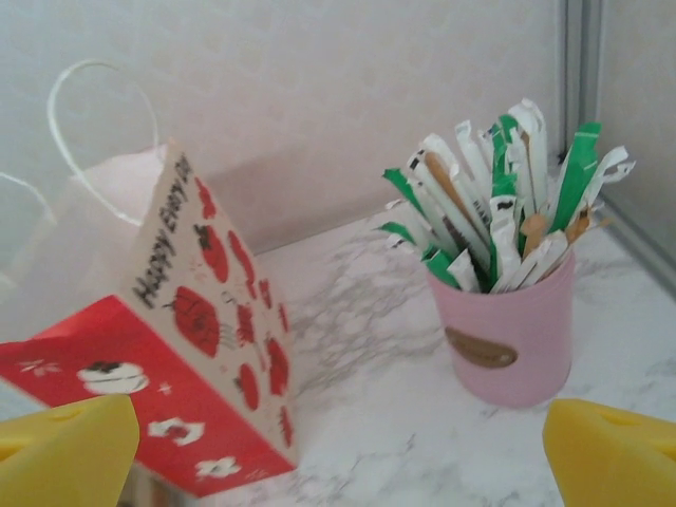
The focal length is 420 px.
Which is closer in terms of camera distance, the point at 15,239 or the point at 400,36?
the point at 400,36

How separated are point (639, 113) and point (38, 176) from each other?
75.9 cm

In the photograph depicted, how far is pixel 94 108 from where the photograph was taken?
0.513 meters

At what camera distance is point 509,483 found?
1.069ft

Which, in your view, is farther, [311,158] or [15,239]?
[15,239]

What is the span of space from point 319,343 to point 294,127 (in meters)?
0.286

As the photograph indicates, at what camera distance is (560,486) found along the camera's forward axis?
0.288ft

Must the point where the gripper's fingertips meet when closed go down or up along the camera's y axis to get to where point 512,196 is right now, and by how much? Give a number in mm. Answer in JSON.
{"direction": "up", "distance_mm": 69}

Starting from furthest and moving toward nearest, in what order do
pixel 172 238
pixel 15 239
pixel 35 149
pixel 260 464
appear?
pixel 15 239 > pixel 35 149 > pixel 260 464 > pixel 172 238

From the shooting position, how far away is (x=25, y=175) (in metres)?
0.562

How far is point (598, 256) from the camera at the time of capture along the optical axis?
44.7 centimetres

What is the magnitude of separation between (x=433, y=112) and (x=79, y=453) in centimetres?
56.9

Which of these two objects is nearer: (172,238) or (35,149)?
(172,238)

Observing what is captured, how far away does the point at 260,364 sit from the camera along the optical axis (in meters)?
0.378

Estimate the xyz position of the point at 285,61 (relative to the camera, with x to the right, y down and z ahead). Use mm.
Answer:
(-63, -236, 500)

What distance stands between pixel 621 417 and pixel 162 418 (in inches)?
12.03

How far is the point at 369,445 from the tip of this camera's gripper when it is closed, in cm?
32.5

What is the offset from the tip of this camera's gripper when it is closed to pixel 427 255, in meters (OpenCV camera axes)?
(0.052, -0.037, 0.153)

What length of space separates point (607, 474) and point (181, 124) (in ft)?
1.865

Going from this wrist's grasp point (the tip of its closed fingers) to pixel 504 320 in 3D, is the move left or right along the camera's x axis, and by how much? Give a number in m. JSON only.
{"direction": "right", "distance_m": 0.113}

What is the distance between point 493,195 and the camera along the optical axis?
0.759 feet

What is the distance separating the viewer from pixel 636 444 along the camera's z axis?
0.068 meters

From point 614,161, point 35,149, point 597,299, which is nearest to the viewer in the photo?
point 614,161

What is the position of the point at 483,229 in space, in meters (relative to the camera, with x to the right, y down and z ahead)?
(0.104, -0.020, 0.298)

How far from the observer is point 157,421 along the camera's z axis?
307 millimetres

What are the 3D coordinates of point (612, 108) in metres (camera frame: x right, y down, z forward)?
(0.339, -0.184, 0.509)

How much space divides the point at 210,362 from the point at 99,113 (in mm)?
400
